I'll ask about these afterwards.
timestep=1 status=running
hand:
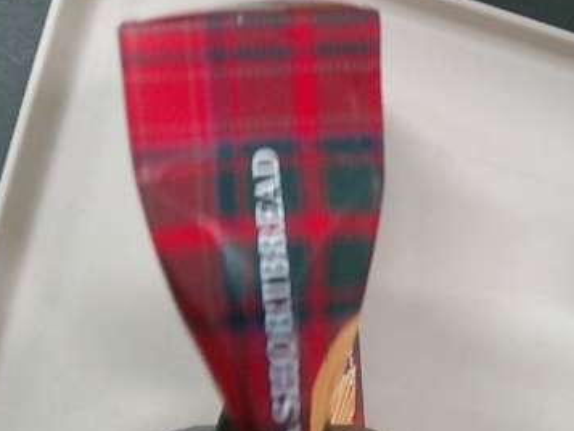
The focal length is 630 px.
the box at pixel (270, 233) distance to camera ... 0.09 m
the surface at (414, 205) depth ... 0.21 m
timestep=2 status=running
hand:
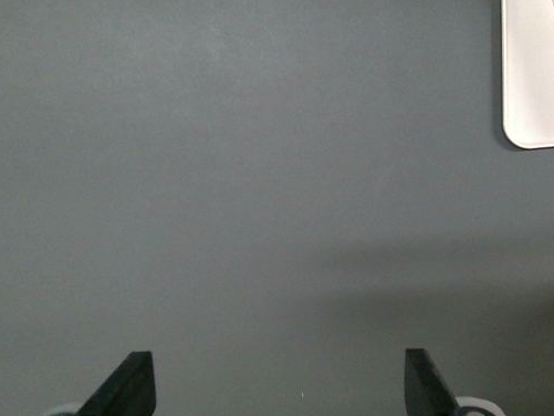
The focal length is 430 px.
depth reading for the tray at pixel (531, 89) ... 0.51 m
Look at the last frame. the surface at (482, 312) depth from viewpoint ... 0.56 m
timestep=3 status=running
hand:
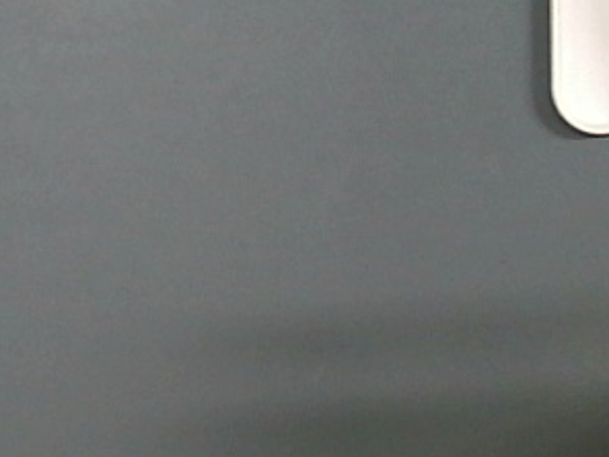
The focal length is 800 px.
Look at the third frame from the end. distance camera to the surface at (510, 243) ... 0.21 m
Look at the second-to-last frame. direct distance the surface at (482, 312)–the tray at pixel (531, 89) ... 0.30 m
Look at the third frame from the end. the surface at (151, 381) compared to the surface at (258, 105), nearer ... the surface at (258, 105)
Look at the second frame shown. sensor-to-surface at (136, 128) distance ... 0.56 m
